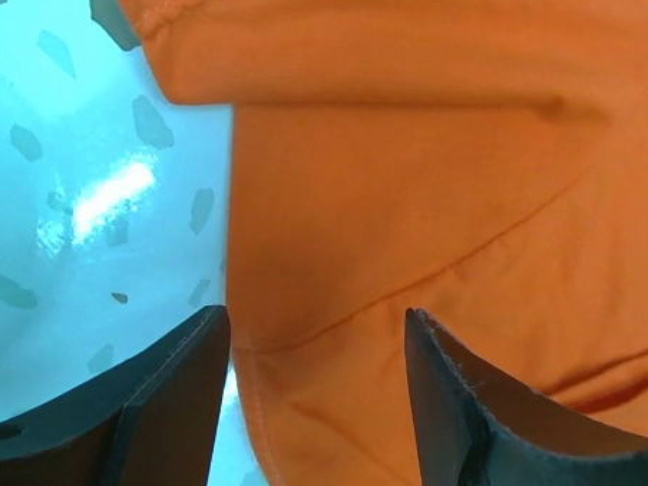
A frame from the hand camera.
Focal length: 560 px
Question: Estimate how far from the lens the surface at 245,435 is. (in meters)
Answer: 0.203 m

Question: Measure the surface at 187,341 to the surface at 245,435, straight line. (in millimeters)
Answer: 101 mm

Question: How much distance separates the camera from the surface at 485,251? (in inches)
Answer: 7.8 in

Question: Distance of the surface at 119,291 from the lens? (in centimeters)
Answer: 18.4 cm

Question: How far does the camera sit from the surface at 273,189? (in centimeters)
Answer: 18.2 cm

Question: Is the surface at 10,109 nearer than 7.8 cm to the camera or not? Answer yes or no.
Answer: no

